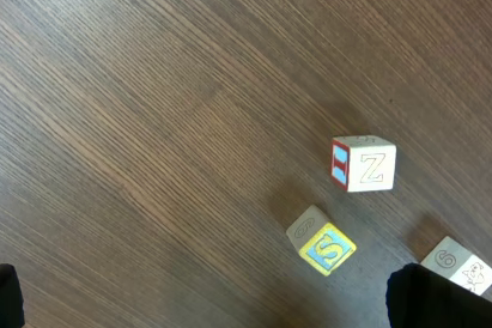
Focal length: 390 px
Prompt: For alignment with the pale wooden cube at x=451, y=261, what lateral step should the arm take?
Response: 17.2 cm right

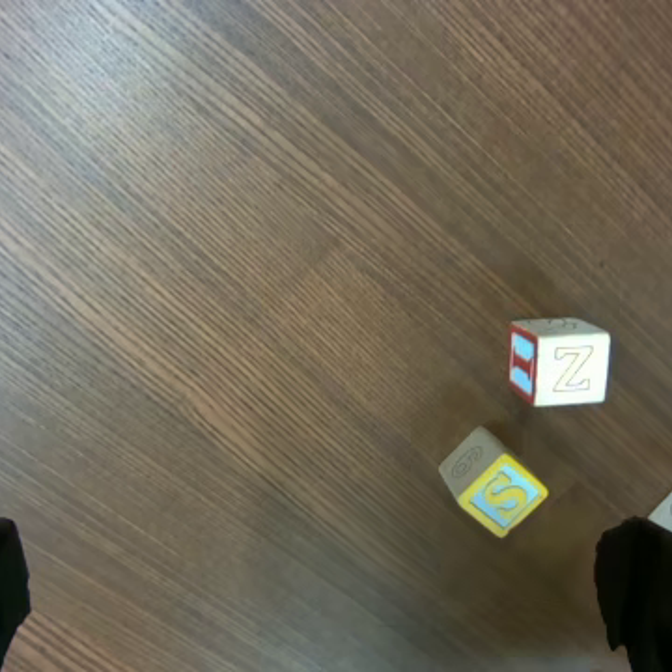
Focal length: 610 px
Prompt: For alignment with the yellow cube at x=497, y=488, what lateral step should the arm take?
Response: 7.3 cm right

